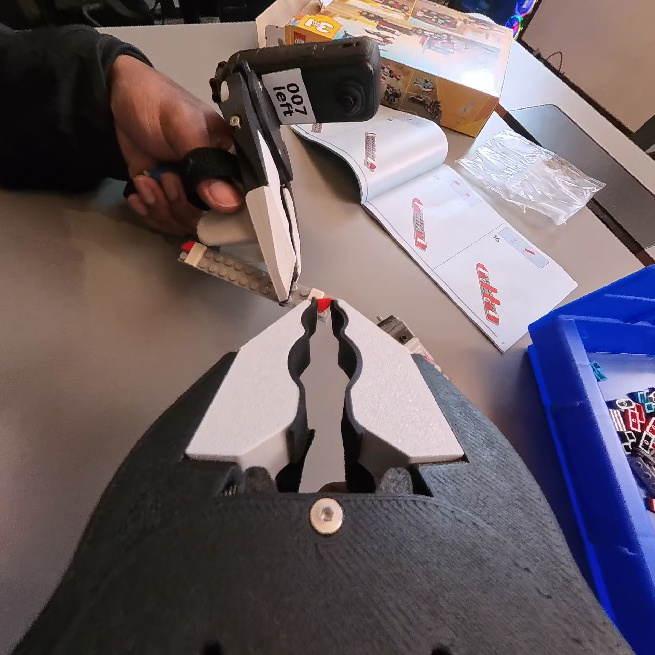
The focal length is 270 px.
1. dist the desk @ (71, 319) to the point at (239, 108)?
192 mm.
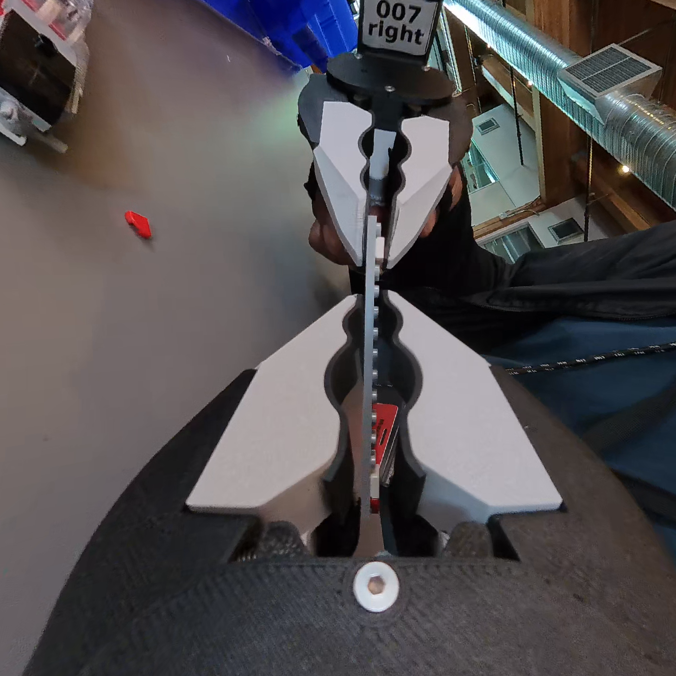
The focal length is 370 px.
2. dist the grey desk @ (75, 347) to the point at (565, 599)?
127 mm.
